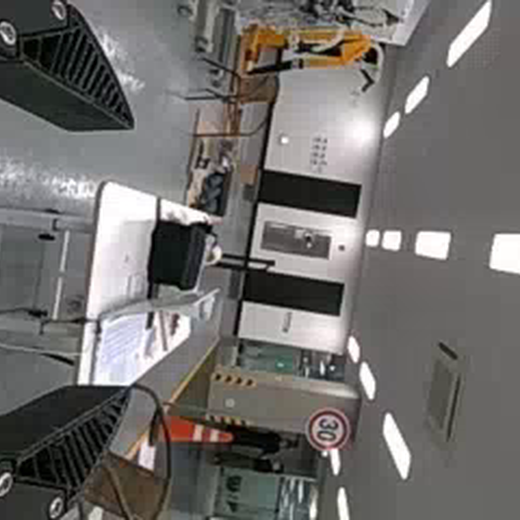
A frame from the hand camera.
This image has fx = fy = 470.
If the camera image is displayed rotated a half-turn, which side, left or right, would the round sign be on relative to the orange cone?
Left
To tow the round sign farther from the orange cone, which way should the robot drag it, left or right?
Right
